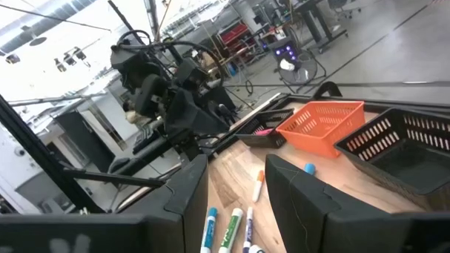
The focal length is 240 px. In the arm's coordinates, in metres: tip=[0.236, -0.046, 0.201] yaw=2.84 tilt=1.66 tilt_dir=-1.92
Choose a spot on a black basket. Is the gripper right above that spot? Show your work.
Black basket: pixel (396, 149)
Spot straight below the gripper: below the image
Gap right in the image ≈ 0.184 m
Gap up in the image ≈ 0.236 m
Image right, in the arm's axes = (cos(yaw), sin(yaw)) = (cos(2.84), sin(2.84)) = (-0.955, 0.297)
Image up, in the arm's axes = (-sin(yaw), cos(yaw)) = (-0.297, -0.955)
Move = gap right × image right + gap up × image up = 0.184 × (-0.955, 0.297) + 0.236 × (-0.297, -0.955) = (-0.246, -0.171) m
Target = tip + move = (0.236, -0.046) + (-0.246, -0.171) = (-0.010, -0.217) m
Length of the move = √((-0.246)² + (-0.171)²) = 0.300 m
Lined up (within 0.02 m)? 0.300 ≥ 0.02, so no
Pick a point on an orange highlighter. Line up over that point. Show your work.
Orange highlighter: pixel (259, 181)
Spot straight below the gripper: below the image
Gap right in the image ≈ -0.029 m
Gap up in the image ≈ 0.342 m
Image right, in the arm's axes = (cos(yaw), sin(yaw)) = (cos(2.84), sin(2.84)) = (-0.955, 0.297)
Image up, in the arm's axes = (-sin(yaw), cos(yaw)) = (-0.297, -0.955)
Move = gap right × image right + gap up × image up = -0.029 × (-0.955, 0.297) + 0.342 × (-0.297, -0.955) = (-0.074, -0.335) m
Target = tip + move = (0.236, -0.046) + (-0.074, -0.335) = (0.162, -0.381) m
Length of the move = √((-0.074)² + (-0.335)²) = 0.343 m
Lined up to begin with (within 0.02 m)? 0.343 ≥ 0.02, so no
